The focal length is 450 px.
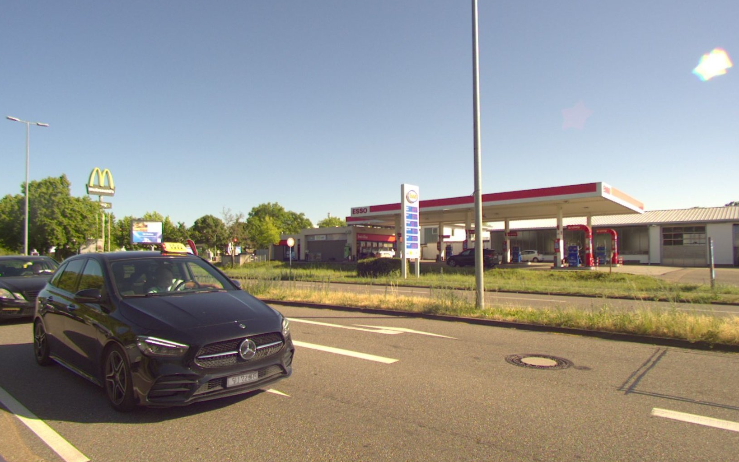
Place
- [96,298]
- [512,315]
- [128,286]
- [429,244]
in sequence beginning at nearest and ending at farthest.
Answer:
[96,298], [128,286], [512,315], [429,244]

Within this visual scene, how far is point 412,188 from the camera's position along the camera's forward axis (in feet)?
106

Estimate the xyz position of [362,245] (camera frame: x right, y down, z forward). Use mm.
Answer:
(-980, 1803, 56651)

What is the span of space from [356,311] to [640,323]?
5.94m

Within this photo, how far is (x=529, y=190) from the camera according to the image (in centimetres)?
3445

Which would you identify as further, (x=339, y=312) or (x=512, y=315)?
(x=339, y=312)

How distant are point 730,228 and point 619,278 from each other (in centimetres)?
2779

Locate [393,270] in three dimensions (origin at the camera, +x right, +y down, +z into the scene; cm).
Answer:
(169, 274, 3208)

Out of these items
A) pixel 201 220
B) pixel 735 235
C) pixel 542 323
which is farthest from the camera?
pixel 201 220

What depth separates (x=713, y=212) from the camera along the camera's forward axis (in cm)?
5069

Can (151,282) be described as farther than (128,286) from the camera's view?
Yes

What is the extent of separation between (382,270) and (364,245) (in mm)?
25117

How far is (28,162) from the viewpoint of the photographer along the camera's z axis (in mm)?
29572

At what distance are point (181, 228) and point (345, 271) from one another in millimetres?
38795

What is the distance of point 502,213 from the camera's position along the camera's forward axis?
142ft

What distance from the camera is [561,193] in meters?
33.0

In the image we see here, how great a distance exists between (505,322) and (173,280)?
238 inches

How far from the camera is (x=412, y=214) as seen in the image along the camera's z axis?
32.0 m

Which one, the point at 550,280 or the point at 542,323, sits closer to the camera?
the point at 542,323

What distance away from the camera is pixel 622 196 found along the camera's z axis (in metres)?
36.1

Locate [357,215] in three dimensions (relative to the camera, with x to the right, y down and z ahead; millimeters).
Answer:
(-1241, -1491, 45437)

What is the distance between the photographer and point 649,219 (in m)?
51.7

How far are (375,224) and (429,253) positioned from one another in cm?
1735
